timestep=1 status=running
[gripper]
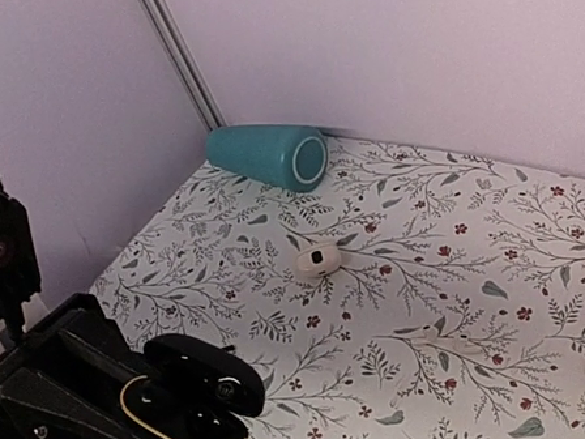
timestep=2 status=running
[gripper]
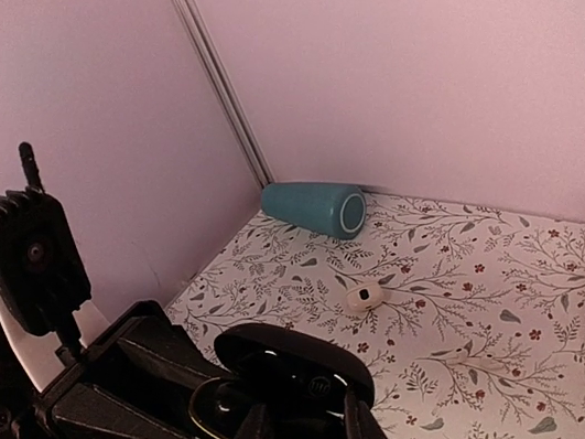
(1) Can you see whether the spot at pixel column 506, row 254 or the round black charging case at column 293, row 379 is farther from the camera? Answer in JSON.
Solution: {"estimate": "spot at pixel column 506, row 254"}
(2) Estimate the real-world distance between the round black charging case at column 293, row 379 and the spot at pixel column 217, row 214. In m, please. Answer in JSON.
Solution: {"estimate_m": 0.768}
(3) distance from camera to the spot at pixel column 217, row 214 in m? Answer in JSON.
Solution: {"estimate_m": 0.854}
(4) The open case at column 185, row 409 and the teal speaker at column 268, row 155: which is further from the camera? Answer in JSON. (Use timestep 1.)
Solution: {"estimate": "teal speaker"}
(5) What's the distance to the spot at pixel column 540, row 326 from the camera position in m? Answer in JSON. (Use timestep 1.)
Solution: {"estimate_m": 0.397}
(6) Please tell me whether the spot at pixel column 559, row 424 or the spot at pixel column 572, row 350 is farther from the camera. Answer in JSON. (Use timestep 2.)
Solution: {"estimate": "spot at pixel column 572, row 350"}
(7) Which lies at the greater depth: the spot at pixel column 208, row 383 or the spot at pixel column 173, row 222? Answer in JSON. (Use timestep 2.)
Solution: {"estimate": "spot at pixel column 173, row 222"}
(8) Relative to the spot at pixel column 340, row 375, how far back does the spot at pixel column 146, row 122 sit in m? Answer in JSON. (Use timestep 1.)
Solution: {"estimate_m": 0.355}
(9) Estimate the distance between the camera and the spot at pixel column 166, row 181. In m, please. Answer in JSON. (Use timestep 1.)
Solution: {"estimate_m": 0.856}
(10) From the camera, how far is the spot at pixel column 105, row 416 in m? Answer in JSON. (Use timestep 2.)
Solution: {"estimate_m": 0.111}
